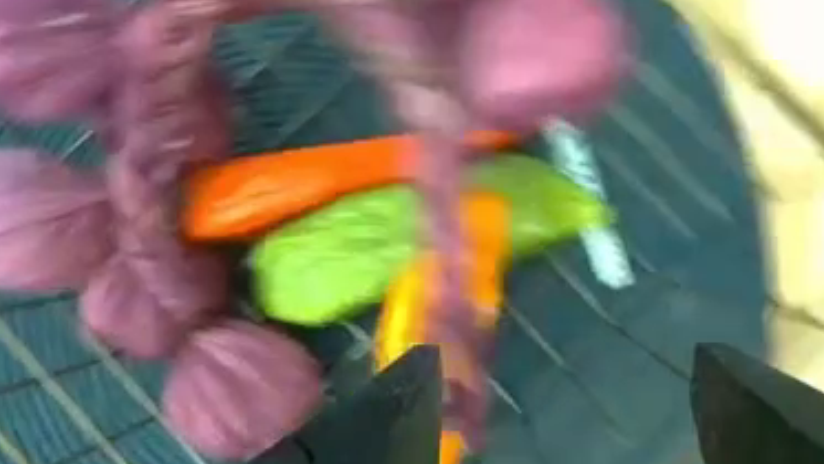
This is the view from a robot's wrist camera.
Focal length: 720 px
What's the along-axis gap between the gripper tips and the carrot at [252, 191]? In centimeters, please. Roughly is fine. 15 centimeters
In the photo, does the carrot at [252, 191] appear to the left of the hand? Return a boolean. True
